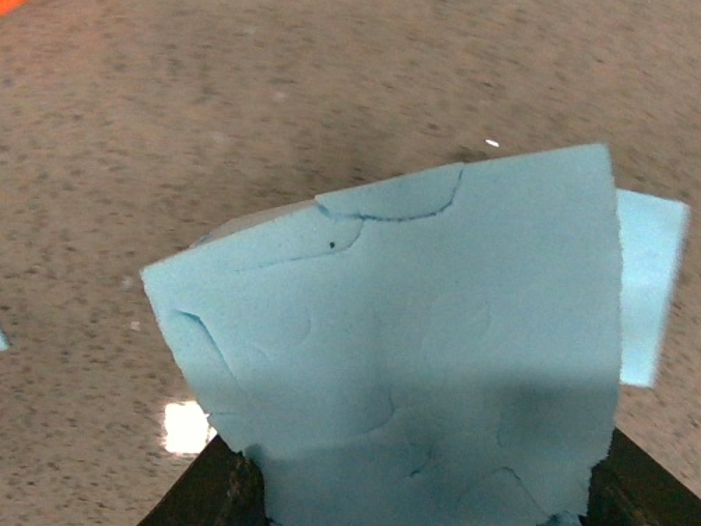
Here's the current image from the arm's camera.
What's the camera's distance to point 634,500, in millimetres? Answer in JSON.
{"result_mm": 68}

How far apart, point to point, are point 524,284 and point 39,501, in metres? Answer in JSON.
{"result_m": 0.227}

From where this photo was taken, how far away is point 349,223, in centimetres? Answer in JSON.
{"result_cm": 7.1}

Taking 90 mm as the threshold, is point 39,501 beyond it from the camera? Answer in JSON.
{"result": true}

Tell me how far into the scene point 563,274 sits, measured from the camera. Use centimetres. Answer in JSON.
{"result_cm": 7.0}

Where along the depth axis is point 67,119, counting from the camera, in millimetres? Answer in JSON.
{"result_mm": 222}

